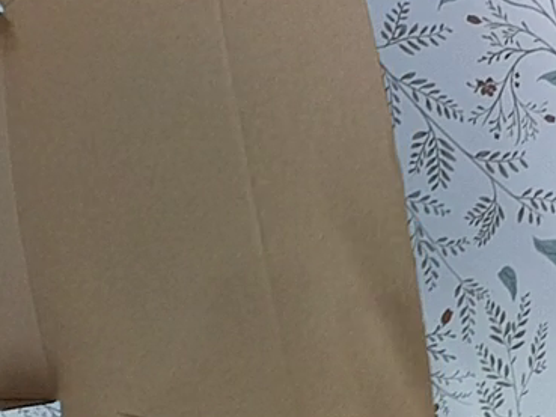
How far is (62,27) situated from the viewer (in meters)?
0.250

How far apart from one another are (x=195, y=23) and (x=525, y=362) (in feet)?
0.945

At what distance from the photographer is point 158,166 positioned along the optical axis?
21.7 centimetres

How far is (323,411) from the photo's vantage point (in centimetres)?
18.3

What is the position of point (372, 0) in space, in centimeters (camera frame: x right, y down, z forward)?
(6.2, -13.5, 31.3)

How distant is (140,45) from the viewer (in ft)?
0.705

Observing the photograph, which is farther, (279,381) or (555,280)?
(555,280)

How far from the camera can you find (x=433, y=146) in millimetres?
310

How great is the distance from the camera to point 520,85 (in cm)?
31.2

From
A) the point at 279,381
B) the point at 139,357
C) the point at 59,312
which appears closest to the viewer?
the point at 279,381

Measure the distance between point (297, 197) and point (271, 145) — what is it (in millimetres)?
21

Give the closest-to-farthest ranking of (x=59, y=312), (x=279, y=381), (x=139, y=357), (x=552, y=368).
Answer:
(x=279, y=381) → (x=139, y=357) → (x=59, y=312) → (x=552, y=368)

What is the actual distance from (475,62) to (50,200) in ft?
0.913

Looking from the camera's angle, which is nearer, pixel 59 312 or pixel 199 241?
pixel 199 241

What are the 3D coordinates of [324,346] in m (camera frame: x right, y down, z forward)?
(0.017, 0.050, 0.181)

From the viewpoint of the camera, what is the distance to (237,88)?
18.7 centimetres

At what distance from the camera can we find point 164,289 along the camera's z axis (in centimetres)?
22.4

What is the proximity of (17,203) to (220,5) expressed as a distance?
0.664 feet

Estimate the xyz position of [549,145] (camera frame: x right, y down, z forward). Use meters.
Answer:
(0.182, -0.042, 0.311)

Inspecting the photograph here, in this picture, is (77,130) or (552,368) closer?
(77,130)

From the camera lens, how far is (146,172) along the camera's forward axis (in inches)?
8.72

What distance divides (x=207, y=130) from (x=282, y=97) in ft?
0.123

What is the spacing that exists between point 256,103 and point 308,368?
3.92 inches
